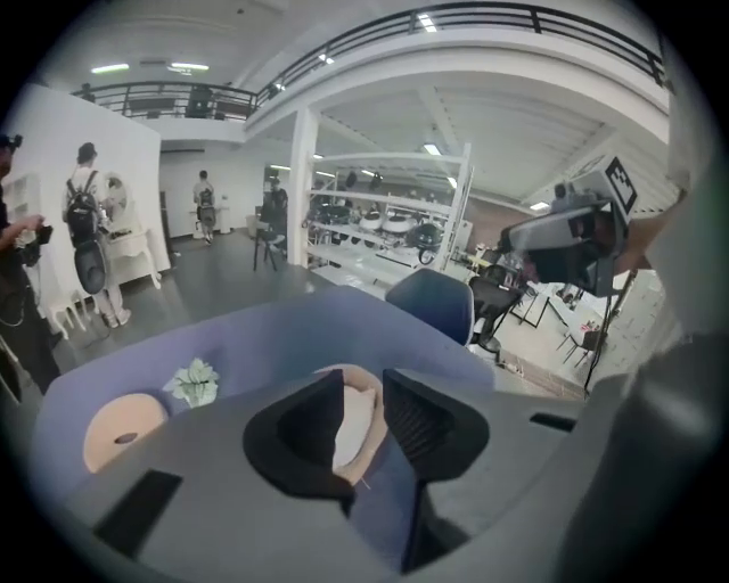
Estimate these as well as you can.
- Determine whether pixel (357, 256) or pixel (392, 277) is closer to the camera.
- pixel (392, 277)
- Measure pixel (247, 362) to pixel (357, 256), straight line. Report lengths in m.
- 2.26 meters
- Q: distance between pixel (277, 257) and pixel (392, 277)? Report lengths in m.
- 2.13 meters
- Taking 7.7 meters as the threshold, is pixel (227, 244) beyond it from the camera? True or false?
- false
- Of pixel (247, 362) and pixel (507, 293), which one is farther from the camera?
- pixel (507, 293)
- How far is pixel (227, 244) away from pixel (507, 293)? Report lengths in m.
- 4.80 meters
